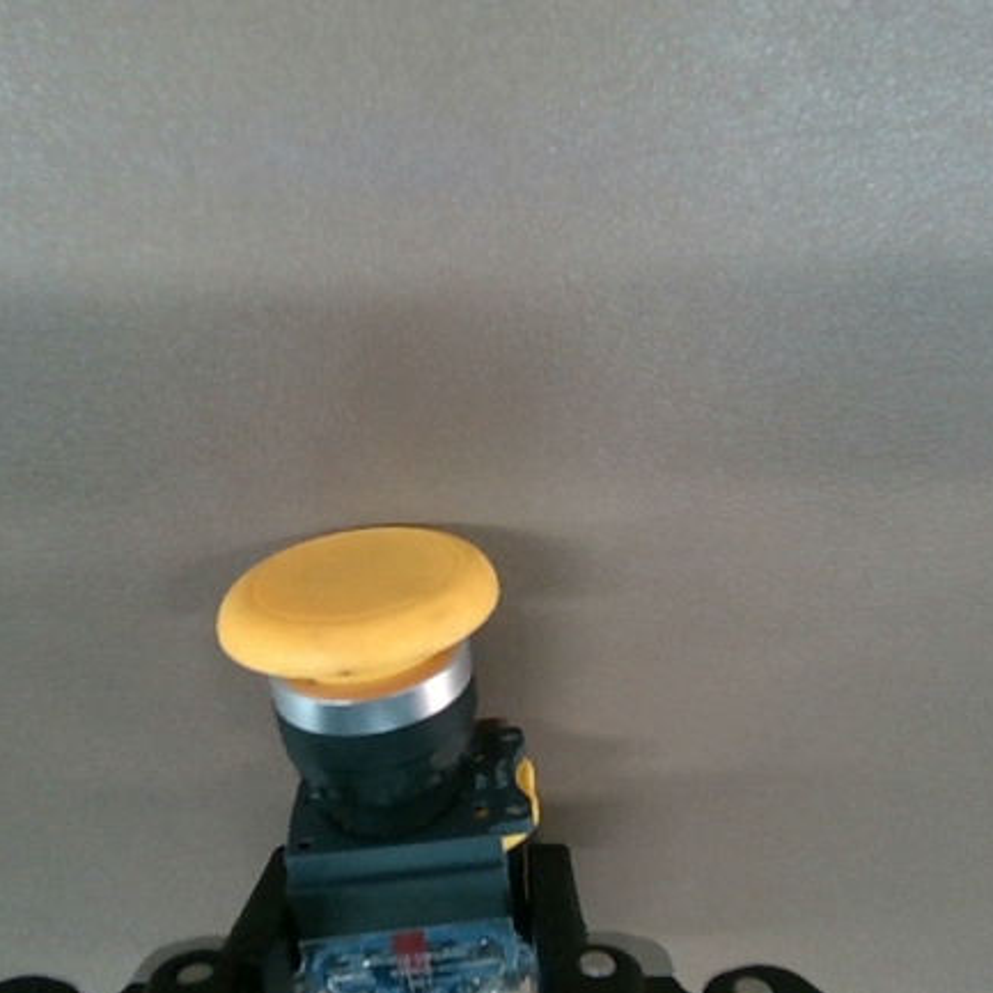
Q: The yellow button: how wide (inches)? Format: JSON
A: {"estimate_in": 1.5}
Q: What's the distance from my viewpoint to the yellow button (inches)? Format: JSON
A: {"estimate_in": 4.6}
